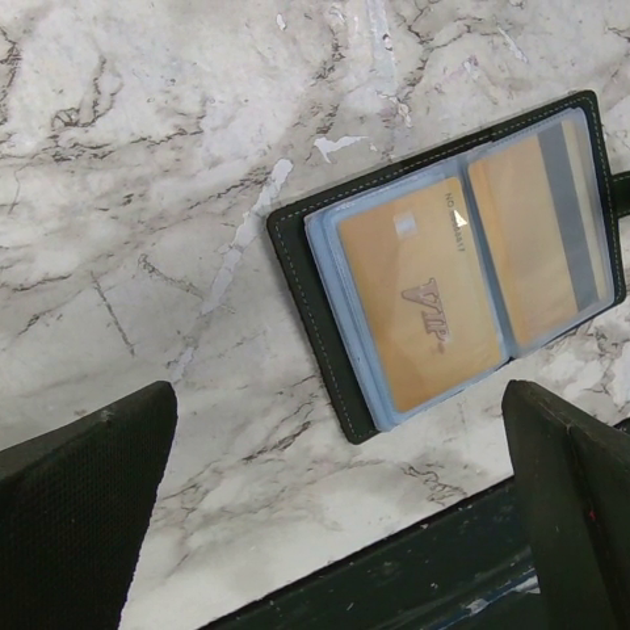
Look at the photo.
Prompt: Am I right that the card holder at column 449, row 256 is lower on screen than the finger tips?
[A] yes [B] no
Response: B

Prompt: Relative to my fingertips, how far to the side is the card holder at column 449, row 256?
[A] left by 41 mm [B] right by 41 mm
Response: B

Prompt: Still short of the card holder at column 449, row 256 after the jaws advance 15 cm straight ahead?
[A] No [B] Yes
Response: A

